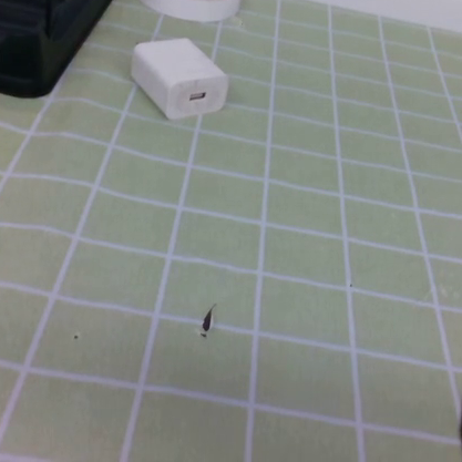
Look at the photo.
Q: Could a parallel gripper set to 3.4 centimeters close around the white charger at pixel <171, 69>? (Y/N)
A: N
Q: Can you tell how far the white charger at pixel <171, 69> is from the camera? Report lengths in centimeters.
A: 45.4 centimeters
